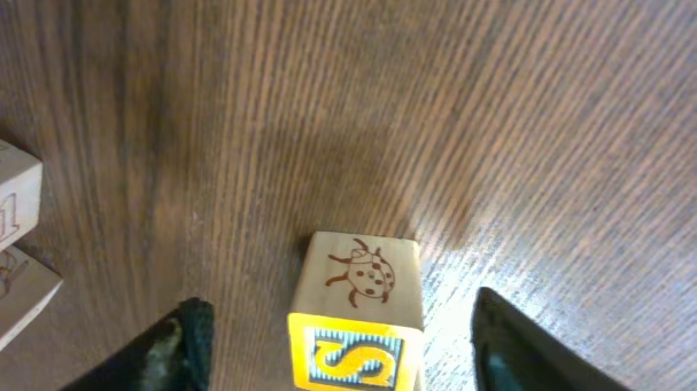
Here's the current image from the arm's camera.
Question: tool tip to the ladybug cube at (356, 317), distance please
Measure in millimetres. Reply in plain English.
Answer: The ladybug cube at (356, 317) is located 15 mm from the end effector's fingertips.

